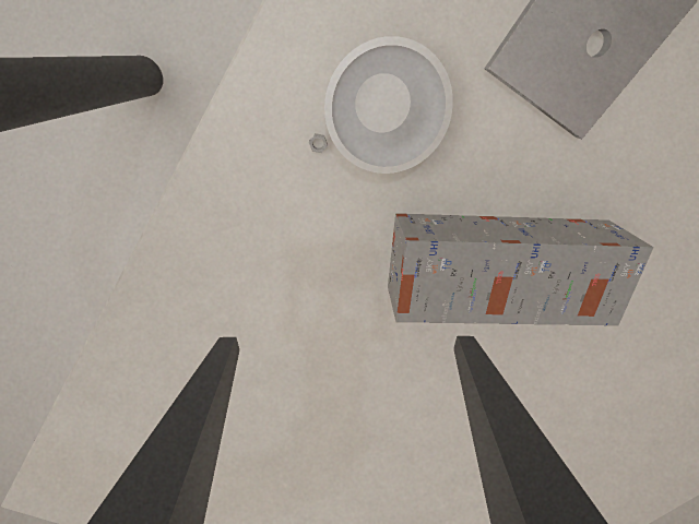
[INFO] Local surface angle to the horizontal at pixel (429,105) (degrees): 60
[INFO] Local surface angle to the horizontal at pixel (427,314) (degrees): 0
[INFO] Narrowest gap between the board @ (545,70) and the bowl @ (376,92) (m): 0.041
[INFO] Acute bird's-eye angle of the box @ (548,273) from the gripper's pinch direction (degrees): 3
